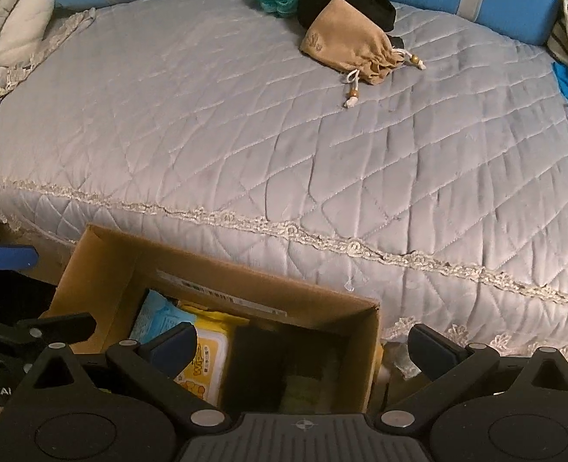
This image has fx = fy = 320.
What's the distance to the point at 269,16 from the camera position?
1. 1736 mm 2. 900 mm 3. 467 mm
3.
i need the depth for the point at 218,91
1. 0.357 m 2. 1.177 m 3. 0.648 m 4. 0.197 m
1.
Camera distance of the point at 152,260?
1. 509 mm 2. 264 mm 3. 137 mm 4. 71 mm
2.
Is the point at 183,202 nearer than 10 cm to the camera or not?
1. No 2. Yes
1.
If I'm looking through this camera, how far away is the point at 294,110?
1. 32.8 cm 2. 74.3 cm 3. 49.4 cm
1.
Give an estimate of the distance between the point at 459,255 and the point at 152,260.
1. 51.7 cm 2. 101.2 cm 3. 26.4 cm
3.
